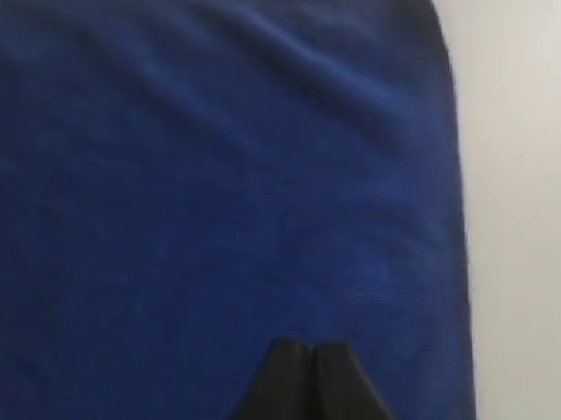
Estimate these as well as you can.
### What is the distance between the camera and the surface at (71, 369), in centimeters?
about 31.6 cm

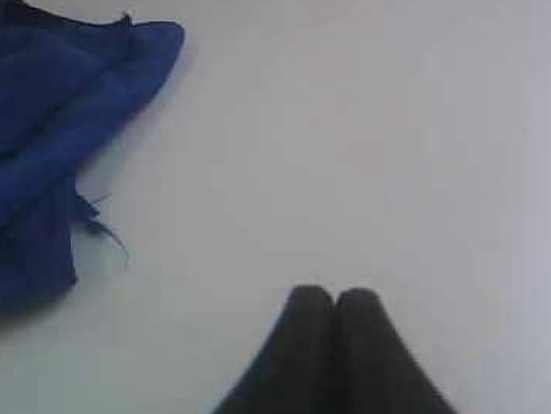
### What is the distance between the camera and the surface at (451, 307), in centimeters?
about 32.1 cm

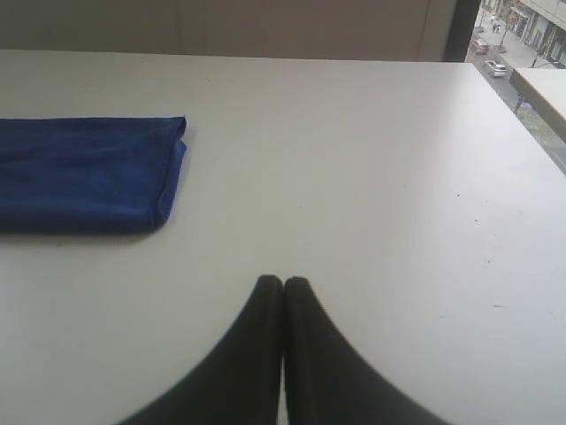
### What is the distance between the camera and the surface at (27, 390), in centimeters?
about 25.1 cm

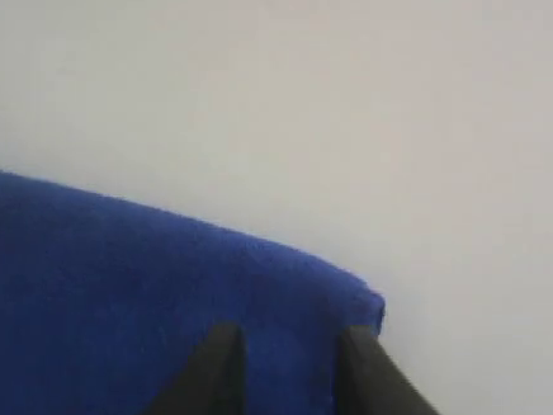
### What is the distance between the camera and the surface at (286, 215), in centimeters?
about 17.8 cm

